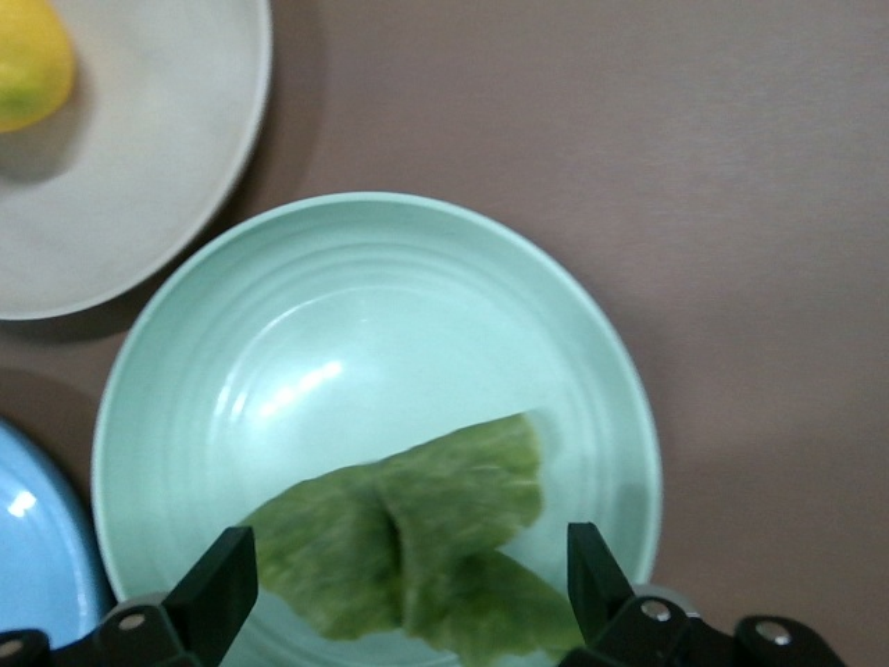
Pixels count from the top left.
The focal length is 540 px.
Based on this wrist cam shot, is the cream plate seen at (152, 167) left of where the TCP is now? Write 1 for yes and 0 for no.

1

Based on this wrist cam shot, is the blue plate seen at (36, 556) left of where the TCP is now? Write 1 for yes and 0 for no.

1

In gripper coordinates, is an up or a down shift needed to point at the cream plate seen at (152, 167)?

Shift up.

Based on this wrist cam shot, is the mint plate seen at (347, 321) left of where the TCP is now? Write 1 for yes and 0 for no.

1

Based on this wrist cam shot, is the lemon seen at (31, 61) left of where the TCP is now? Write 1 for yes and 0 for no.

1

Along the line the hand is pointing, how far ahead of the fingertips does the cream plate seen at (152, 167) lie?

Close to 6.2 centimetres.

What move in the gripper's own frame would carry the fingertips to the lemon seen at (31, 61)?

Measured from the fingertips in the gripper's own frame, the lemon seen at (31, 61) lies 13.5 centimetres to the left, 15.2 centimetres up and 4.3 centimetres forward.

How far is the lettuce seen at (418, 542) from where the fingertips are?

1.4 centimetres away.

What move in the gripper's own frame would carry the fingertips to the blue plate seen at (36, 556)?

Move the gripper 15.0 centimetres to the left, 3.2 centimetres down and 4.2 centimetres forward.

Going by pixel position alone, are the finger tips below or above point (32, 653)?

In the picture, the finger tips are above point (32, 653).

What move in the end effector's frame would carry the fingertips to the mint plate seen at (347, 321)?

The fingertips will meet the mint plate seen at (347, 321) after a gripper-frame move of 2.6 centimetres to the left, 6.0 centimetres up and 4.3 centimetres forward.

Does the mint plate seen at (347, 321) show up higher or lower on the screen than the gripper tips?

The mint plate seen at (347, 321) is higher in the 2D image.

